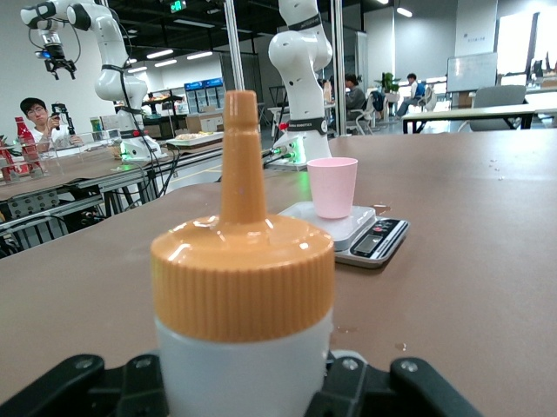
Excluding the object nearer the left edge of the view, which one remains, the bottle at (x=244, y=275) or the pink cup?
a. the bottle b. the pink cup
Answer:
b. the pink cup
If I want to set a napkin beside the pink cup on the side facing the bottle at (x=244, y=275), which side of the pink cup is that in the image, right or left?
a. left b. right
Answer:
a. left
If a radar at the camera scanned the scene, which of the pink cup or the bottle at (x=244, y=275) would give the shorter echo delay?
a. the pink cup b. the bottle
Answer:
b. the bottle
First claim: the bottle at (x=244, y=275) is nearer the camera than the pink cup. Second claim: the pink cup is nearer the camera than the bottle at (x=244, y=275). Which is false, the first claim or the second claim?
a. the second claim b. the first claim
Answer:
a. the second claim
